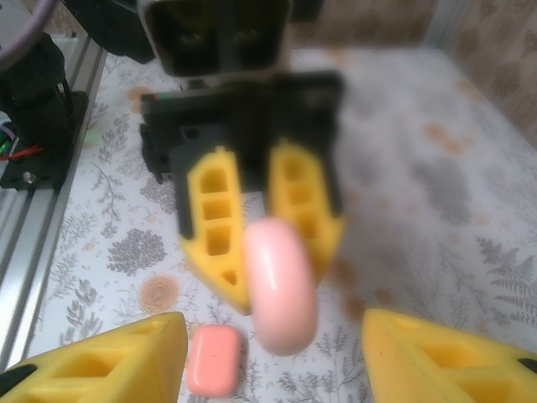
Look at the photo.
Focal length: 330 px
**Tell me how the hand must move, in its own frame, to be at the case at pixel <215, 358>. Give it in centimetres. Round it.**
left 5 centimeters, down 18 centimeters, forward 14 centimeters

